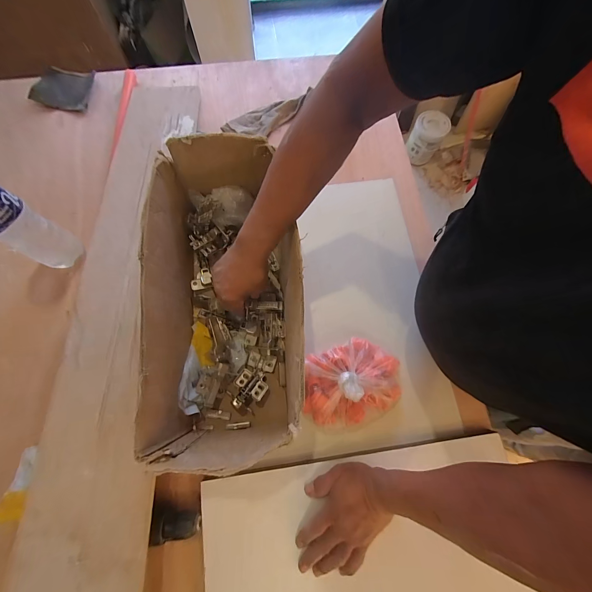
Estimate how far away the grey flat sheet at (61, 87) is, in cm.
67.7
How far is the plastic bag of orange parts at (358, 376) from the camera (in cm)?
46.2
